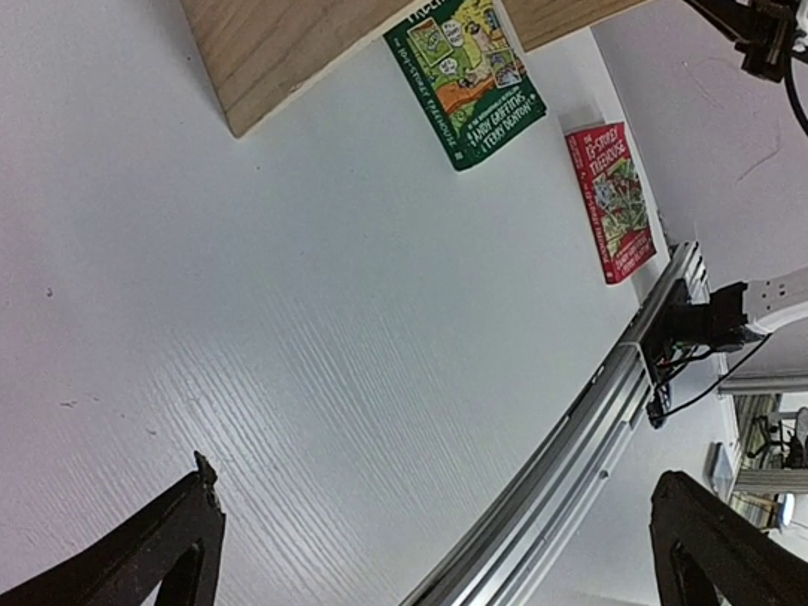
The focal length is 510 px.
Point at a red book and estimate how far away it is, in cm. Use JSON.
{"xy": [601, 158], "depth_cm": 62.8}
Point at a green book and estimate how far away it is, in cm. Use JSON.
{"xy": [473, 87], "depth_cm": 45.7}
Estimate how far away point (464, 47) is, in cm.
45.4
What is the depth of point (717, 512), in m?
0.072
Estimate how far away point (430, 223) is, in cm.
42.8
